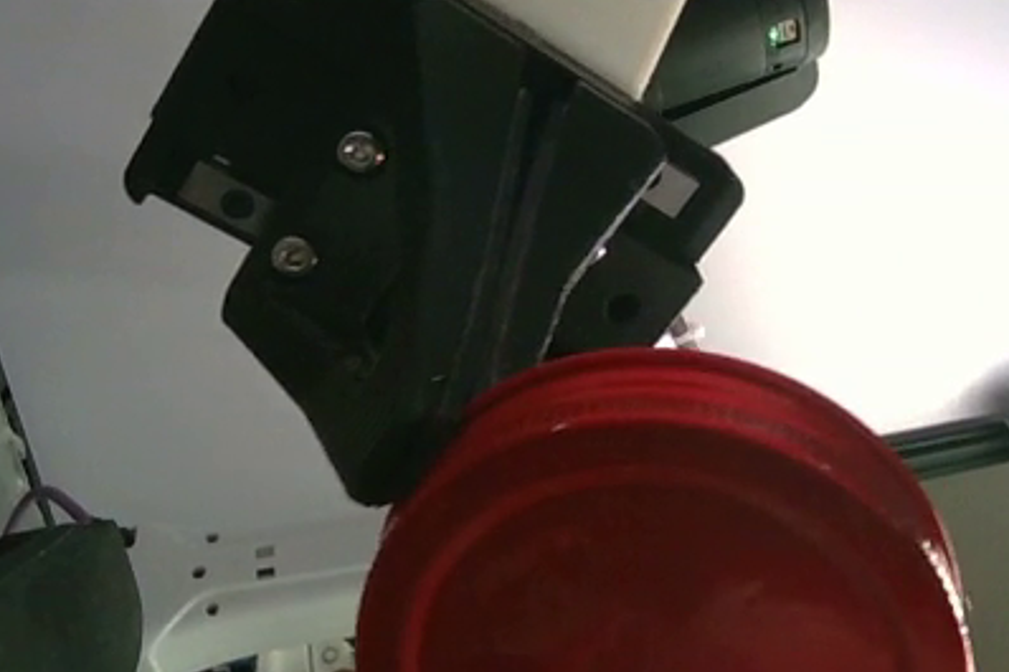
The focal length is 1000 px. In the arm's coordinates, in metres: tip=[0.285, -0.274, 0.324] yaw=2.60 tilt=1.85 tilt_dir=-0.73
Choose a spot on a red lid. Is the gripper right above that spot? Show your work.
Red lid: pixel (665, 587)
Going straight down, the gripper lands at: (594, 576)
Error right in the picture ≈ 0.002 m
Error up in the picture ≈ 0.002 m
Picture right, in the arm's axes = (cos(yaw), sin(yaw)) = (cos(2.60), sin(2.60)) = (-0.857, 0.516)
Picture up, in the arm's axes = (-sin(yaw), cos(yaw)) = (-0.516, -0.857)
Move = error right · picture right + error up · picture up = 0.002 · (-0.857, 0.516) + 0.002 · (-0.516, -0.857) = (-0.003, -0.001) m
New position = tip + move = (0.285, -0.274) + (-0.003, -0.001) = (0.282, -0.275) m
Distance to move = √((-0.003)² + (-0.001)²) = 0.003 m
Lined up (within 0.02 m)? 0.003 < 0.02, so yes
